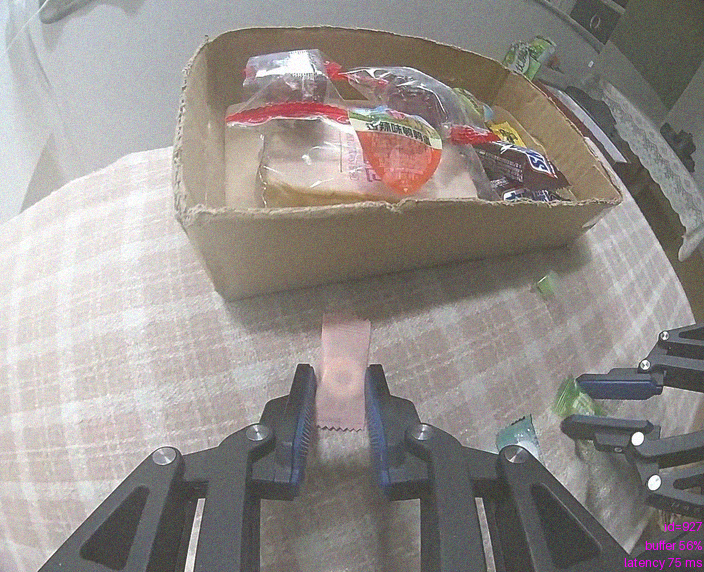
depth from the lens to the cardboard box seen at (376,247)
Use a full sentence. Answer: The camera sees the cardboard box seen at (376,247) at a depth of 115 mm.
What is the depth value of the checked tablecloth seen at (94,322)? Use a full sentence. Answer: From the viewpoint of this photo, the checked tablecloth seen at (94,322) is 111 mm away.
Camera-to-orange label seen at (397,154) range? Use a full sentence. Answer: The z-distance from the camera to the orange label seen at (397,154) is 106 mm.
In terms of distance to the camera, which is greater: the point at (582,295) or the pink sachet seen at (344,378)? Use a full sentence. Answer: Of the two, the point at (582,295) and the pink sachet seen at (344,378), the farther is the point at (582,295).
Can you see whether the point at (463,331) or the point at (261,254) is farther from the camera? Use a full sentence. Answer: In this photo, of the point at (463,331) and the point at (261,254), the more distant one is the point at (463,331).
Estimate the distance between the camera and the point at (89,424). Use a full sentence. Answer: Looking through the camera, the point at (89,424) is about 90 mm away.
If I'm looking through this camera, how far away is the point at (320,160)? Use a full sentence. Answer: In camera coordinates, the point at (320,160) has a depth of 123 mm.
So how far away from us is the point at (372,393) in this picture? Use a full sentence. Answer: From the viewpoint of this photo, the point at (372,393) is 99 mm away.
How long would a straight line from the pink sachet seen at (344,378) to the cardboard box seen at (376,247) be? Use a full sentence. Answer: distance from the pink sachet seen at (344,378) to the cardboard box seen at (376,247) is roughly 55 mm
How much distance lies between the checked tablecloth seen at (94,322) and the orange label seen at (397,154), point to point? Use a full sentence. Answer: The distance of the checked tablecloth seen at (94,322) from the orange label seen at (397,154) is about 156 mm.
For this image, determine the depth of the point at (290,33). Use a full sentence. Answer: Along the camera's viewing axis, the point at (290,33) is 153 mm out.
